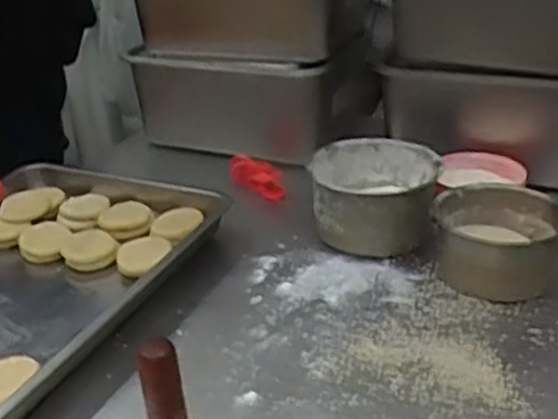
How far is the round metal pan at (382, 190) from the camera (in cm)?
85.9
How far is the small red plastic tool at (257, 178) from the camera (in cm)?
100.0
